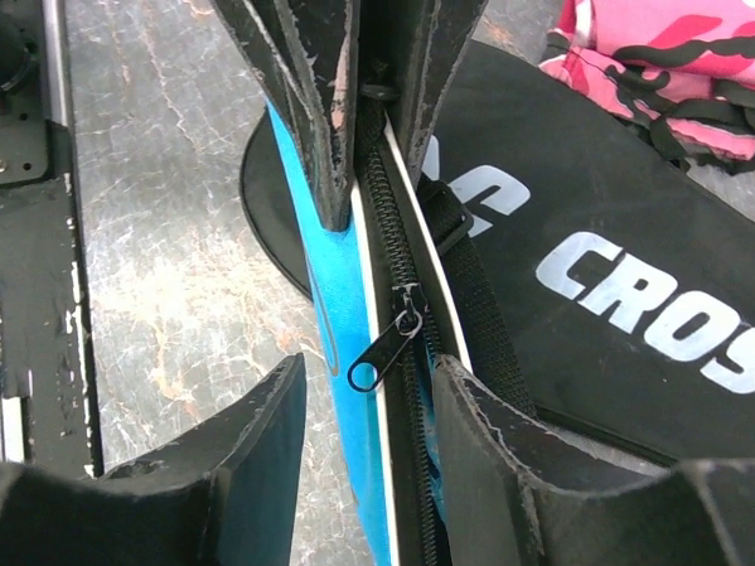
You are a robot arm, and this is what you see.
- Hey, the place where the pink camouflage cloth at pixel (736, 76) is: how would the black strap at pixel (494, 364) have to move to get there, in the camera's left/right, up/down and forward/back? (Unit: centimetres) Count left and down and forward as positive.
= (-20.7, -17.4, 19.3)
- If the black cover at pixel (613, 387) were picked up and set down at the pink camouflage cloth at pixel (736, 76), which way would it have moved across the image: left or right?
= right
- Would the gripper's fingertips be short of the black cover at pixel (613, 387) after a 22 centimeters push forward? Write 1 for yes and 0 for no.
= 0
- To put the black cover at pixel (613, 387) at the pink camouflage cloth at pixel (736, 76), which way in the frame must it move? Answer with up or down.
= up
